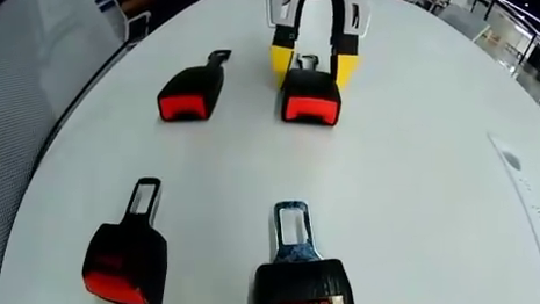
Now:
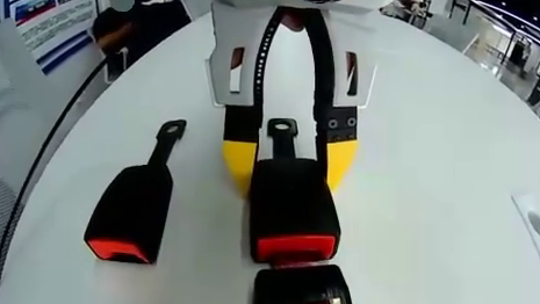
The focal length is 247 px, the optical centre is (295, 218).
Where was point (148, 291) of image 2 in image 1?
[200, 135]
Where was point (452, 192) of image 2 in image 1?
[433, 116]
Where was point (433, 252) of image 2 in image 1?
[413, 142]
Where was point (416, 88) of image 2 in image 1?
[416, 53]
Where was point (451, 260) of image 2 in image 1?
[428, 150]
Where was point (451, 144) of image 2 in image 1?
[438, 91]
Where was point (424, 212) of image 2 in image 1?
[408, 120]
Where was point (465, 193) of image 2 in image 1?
[444, 119]
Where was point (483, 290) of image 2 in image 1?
[457, 178]
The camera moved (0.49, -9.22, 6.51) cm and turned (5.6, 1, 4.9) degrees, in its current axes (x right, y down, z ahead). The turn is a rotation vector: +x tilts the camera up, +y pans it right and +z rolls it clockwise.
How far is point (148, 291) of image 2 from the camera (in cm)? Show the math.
In image 1: (200, 135)
Lens distortion: too large to triangulate
Depth by eye ≈ 13.3 cm
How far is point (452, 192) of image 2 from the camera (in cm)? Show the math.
In image 1: (433, 116)
Lens distortion: too large to triangulate
Depth by eye ≈ 20.8 cm
